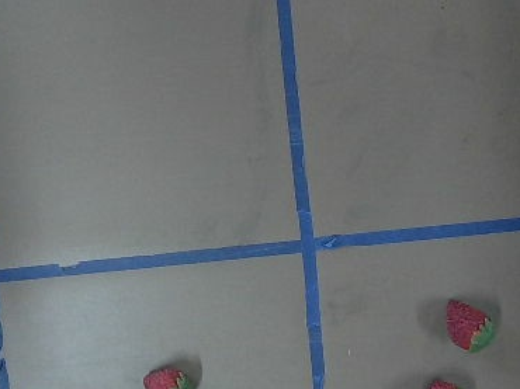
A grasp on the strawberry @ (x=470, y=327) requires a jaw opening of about 3.2 centimetres.
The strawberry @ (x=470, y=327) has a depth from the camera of 46.6 centimetres.
